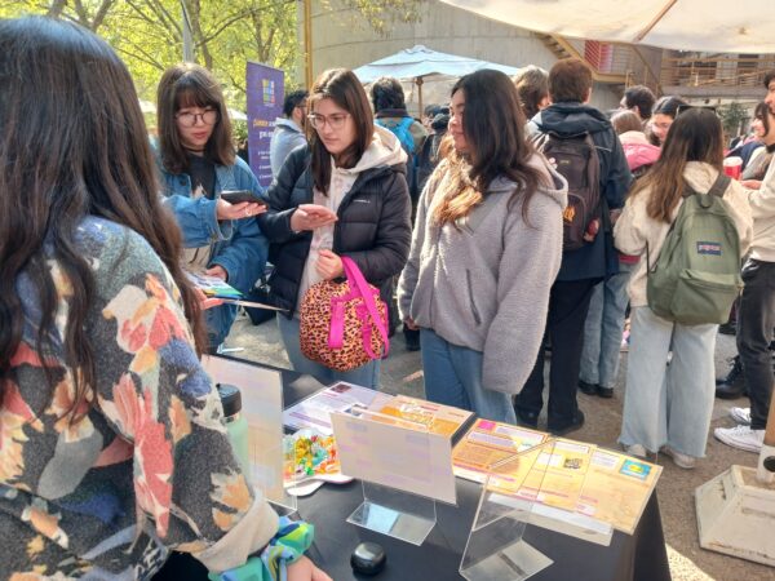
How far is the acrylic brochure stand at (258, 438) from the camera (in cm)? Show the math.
Edge pixels: (227, 357), (291, 513)
Physical size ≈ 37.8 cm
Size in the image = √((291 - 227)² + (513 - 357)²) = 169 px
Focal length ≈ 590 px
Depth = focal length × physical size / size in the image = 590 × 37.8 / 169 = 132.0 cm
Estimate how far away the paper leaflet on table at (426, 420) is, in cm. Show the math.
Edge pixels: (371, 405), (462, 426)
Physical size ≈ 27.6 cm
Size in the image = √((462 - 371)² + (426 - 405)²) = 93 px
Depth = focal length × physical size / size in the image = 590 × 27.6 / 93 = 175.1 cm
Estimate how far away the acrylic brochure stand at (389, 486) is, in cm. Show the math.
Edge pixels: (383, 415), (383, 535)
Physical size ≈ 25.6 cm
Size in the image = 535 - 415 = 120 px
Depth = focal length × physical size / size in the image = 590 × 25.6 / 120 = 125.9 cm
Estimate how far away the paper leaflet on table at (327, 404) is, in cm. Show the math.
Edge pixels: (283, 422), (390, 396)
Physical size ≈ 34.7 cm
Size in the image = √((390 - 283)² + (422 - 396)²) = 110 px
Depth = focal length × physical size / size in the image = 590 × 34.7 / 110 = 186.1 cm
